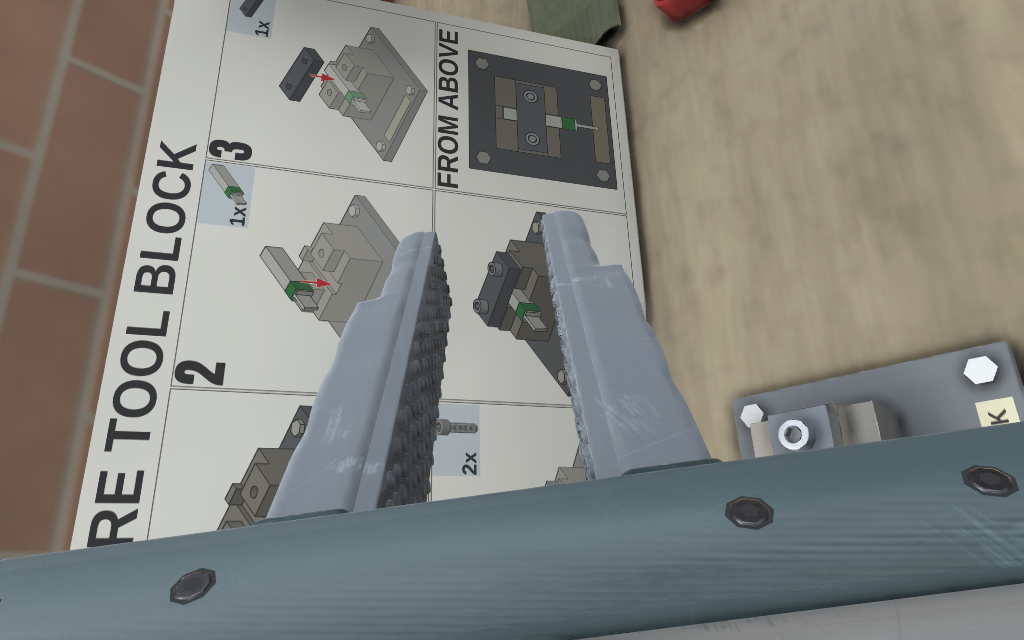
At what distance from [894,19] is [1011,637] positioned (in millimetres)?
421

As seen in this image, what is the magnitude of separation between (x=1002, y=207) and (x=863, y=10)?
0.148m

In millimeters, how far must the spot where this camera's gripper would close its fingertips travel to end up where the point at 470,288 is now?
209

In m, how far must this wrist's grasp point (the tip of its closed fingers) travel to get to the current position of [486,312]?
0.207

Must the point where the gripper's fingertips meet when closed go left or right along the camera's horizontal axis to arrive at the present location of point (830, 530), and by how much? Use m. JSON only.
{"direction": "right", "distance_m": 0.036}

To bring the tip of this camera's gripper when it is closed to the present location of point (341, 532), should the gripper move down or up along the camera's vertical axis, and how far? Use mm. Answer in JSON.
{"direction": "down", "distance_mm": 42}

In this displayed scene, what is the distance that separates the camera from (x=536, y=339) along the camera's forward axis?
16.41 inches

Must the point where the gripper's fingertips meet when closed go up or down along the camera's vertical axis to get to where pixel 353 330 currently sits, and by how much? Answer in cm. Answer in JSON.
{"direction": "down", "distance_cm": 2.0}

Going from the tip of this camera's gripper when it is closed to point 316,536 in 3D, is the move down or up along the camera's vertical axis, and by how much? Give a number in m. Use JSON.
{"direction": "down", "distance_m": 0.042}

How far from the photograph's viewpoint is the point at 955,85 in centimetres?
35.6

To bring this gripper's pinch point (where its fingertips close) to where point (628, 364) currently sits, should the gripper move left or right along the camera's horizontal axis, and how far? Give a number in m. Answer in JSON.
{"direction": "right", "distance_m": 0.025}

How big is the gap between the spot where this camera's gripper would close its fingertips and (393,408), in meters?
0.095

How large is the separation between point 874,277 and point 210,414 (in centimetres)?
34.5

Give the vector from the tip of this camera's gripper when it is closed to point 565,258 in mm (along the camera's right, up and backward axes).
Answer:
(18, -3, 40)

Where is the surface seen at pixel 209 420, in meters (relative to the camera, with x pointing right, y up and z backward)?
(-0.151, -0.050, -0.347)

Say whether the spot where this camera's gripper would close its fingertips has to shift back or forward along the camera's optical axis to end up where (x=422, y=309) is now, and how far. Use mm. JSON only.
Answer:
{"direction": "back", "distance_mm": 49}

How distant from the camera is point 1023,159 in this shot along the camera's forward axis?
1.072ft

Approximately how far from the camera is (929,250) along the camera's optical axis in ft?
1.132

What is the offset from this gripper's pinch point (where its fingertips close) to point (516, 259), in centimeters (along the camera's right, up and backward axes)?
(0.8, 2.0, -22.5)

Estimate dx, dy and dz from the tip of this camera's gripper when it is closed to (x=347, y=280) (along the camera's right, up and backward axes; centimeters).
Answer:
(-8.8, 0.4, -18.8)
